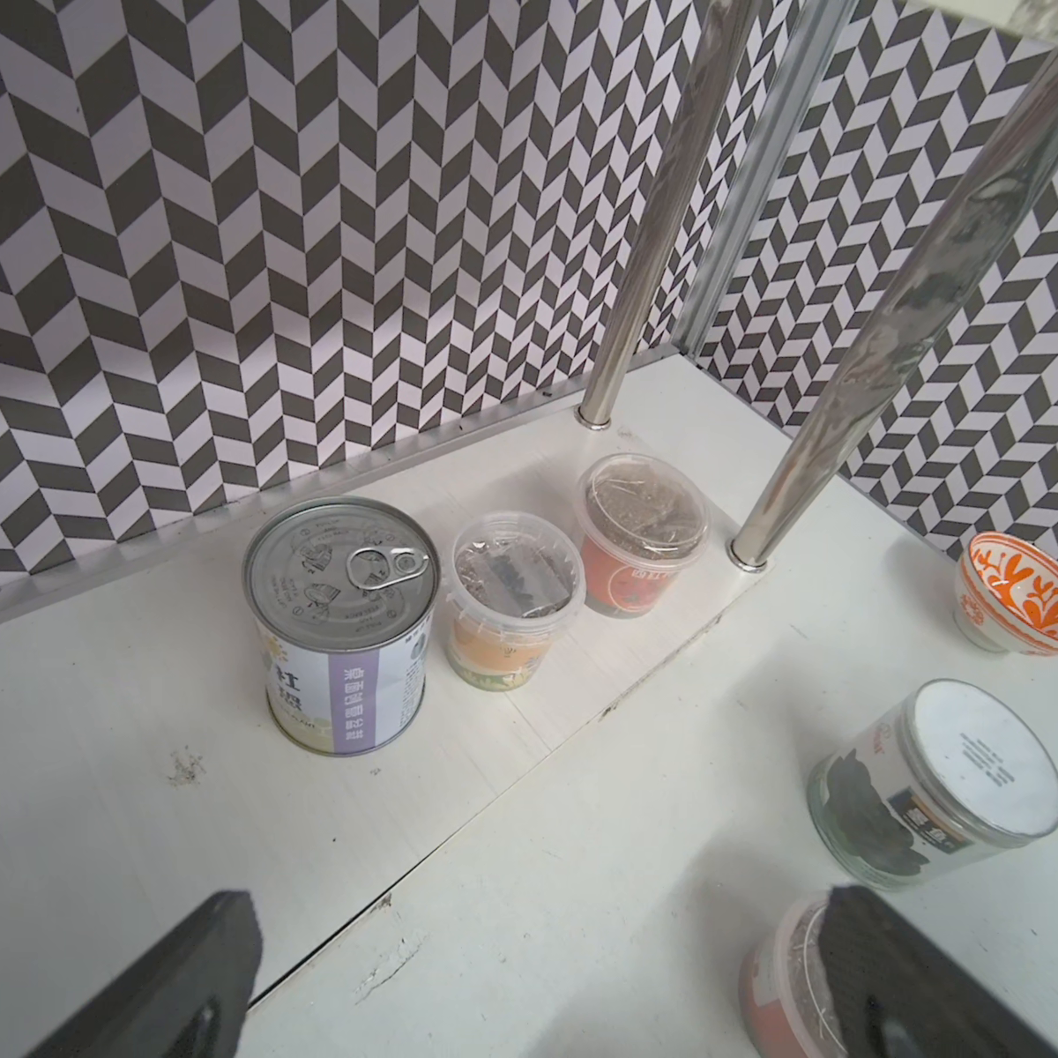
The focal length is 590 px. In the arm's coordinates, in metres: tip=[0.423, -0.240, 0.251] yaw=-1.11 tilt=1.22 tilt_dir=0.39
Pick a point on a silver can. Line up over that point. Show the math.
Silver can: at (340, 563)
Spot straight below the gripper: (423, 1040)
Offset right in the picture: about -0.054 m
Offset up in the picture: about 0.133 m
Picture right, in the arm's axes = (cos(yaw), sin(yaw)) = (cos(-1.11), sin(-1.11)) = (0.445, -0.896)
Picture up, in the arm's axes = (-sin(yaw), cos(yaw)) = (0.896, 0.445)
Move = offset right * picture right + offset up * picture up = -0.054 * (0.445, -0.896) + 0.133 * (0.896, 0.445) = (0.095, 0.108) m
New position = tip + move = (0.423, -0.240) + (0.095, 0.108) = (0.518, -0.132) m
Distance to move = sqrt(0.095^2 + 0.108^2) = 0.144 m
Lined up to begin with (within 0.02 m)? 0.144 >= 0.02, so no
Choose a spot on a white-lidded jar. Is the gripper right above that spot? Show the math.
White-lidded jar: at (940, 791)
Spot straight below the gripper: (423, 1040)
Offset right in the picture: about 0.252 m
Offset up in the picture: about 0.100 m
Picture right, in the arm's axes = (cos(yaw), sin(yaw)) = (cos(-1.11), sin(-1.11)) = (0.445, -0.896)
Picture up, in the arm's axes = (-sin(yaw), cos(yaw)) = (0.896, 0.445)
Move = offset right * picture right + offset up * picture up = 0.252 * (0.445, -0.896) + 0.100 * (0.896, 0.445) = (0.202, -0.181) m
New position = tip + move = (0.423, -0.240) + (0.202, -0.181) = (0.625, -0.421) m
Distance to move = sqrt(0.202^2 + (-0.181)^2) = 0.271 m
Lined up (within 0.02 m)? 0.271 >= 0.02, so no
